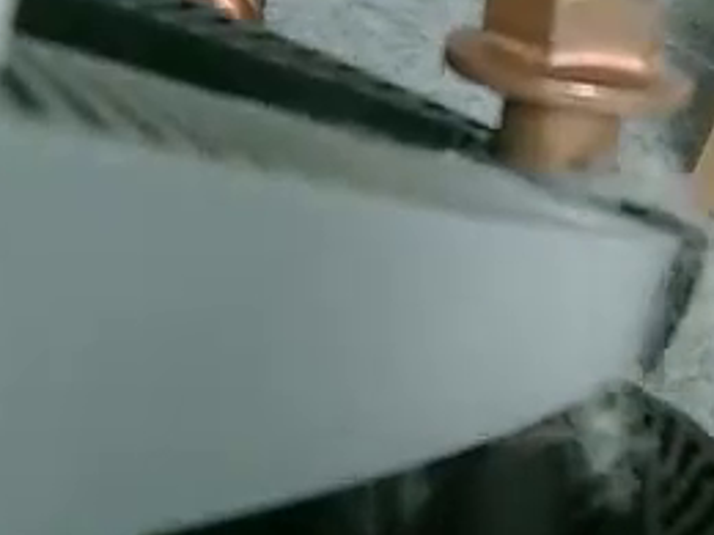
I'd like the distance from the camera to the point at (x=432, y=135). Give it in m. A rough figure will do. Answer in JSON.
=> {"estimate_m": 0.13}
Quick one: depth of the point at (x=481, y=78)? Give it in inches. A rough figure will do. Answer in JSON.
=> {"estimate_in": 4}
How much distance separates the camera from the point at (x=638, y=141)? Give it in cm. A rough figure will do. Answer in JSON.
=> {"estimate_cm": 28}
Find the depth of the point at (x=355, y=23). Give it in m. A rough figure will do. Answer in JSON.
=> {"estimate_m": 0.29}
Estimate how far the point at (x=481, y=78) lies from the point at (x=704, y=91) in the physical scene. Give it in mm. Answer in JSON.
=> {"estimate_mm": 199}
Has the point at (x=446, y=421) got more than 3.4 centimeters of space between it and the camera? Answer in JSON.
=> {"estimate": true}
